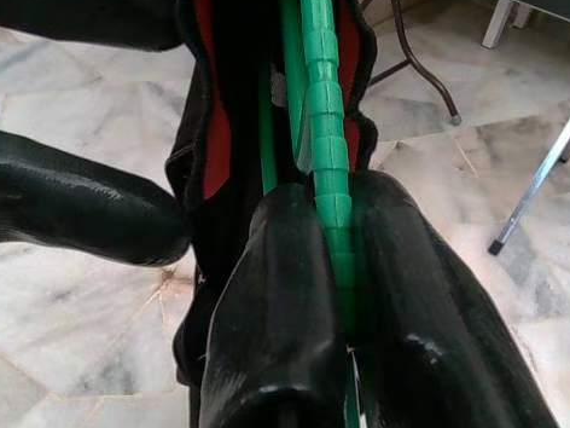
the spot at pixel (89, 314) vs the spot at pixel (296, 148) closest: The spot at pixel (296, 148)
range to the spot at pixel (321, 61): 0.085 meters
the spot at pixel (93, 238)-to-spot at pixel (173, 409) depth gap: 0.724 meters
lens-to-spot at pixel (149, 336) distance: 0.912 meters
the spot at pixel (505, 334) depth from viewpoint: 0.066 meters
true distance the spot at pixel (89, 314) to the spot at pixel (321, 61): 0.962 meters
